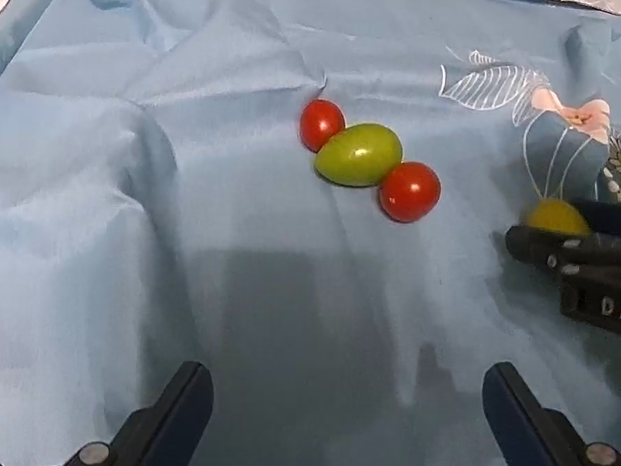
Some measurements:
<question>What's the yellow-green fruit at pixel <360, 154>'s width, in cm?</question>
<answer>4.1</answer>
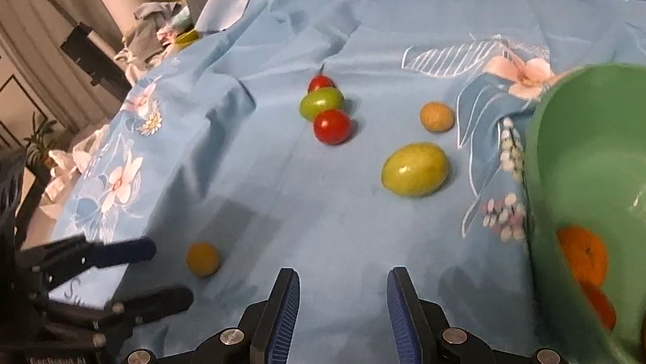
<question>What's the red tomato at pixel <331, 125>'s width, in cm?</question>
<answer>3.2</answer>
